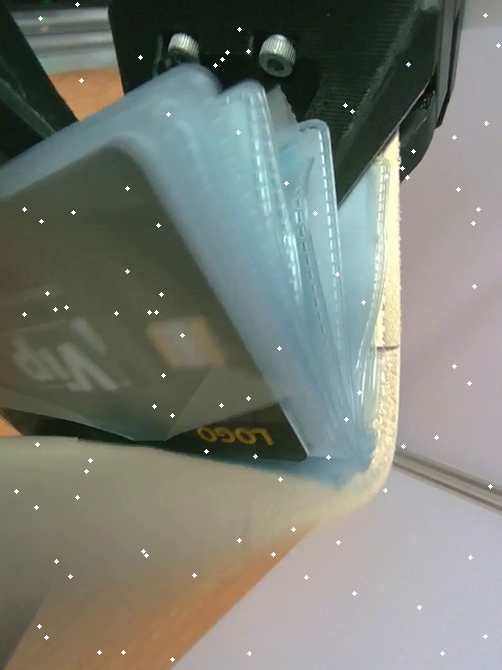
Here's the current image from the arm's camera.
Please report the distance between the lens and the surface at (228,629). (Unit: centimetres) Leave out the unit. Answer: 57.2
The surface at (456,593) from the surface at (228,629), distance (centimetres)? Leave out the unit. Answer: 31.2
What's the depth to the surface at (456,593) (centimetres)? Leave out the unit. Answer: 52.4
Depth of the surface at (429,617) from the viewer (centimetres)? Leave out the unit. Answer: 50.9
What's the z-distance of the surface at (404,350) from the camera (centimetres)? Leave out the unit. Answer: 63.8
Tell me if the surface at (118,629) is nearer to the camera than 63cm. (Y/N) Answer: Y.
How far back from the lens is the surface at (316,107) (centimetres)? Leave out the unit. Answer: 7.2
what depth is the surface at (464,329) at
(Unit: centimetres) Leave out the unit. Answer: 54.3
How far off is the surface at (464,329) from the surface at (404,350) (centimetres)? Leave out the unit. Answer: 11.1
